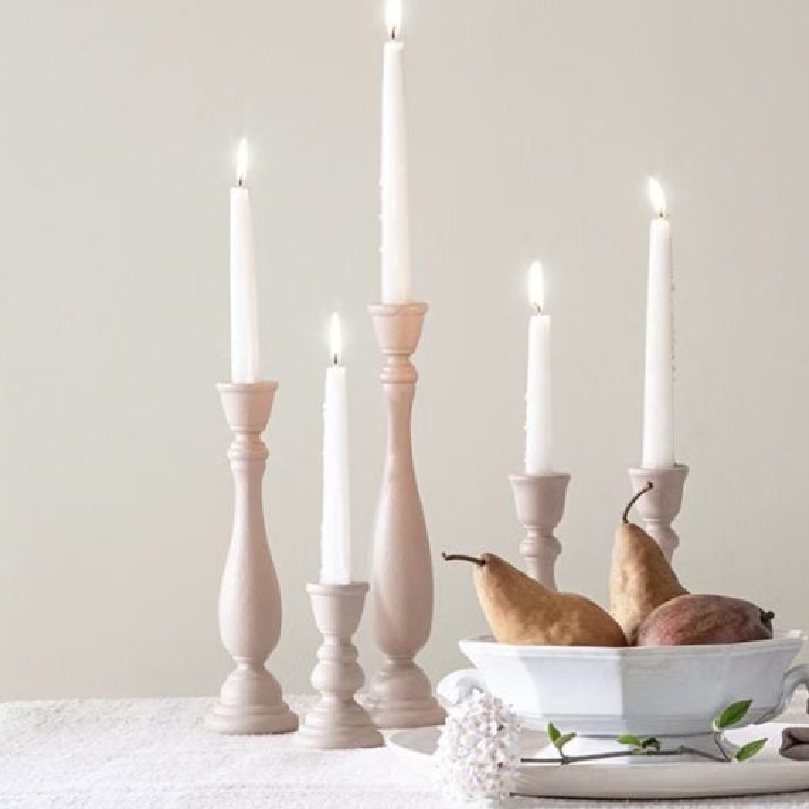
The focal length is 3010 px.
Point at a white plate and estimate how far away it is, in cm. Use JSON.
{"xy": [662, 771], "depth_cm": 175.1}
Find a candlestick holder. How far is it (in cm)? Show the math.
Pixel: (401, 539)
Opposite edges: (398, 303), (404, 727)
Apparent size = sqrt((404 - 398)^2 + (727 - 303)^2) = 424 px
Physical size: about 28.9 cm
Depth = focal length * physical size / apparent size = 3010 * 28.9 / 424 = 205.2 cm
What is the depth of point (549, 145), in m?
2.566
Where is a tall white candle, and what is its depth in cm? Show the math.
Pixel: (660, 343)
Opposite edges: (658, 183), (658, 468)
Apparent size = 468 - 183 = 285 px
Physical size: about 19.4 cm
Depth = focal length * physical size / apparent size = 3010 * 19.4 / 285 = 204.9 cm
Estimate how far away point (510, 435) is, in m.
2.590
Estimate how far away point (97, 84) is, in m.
2.574
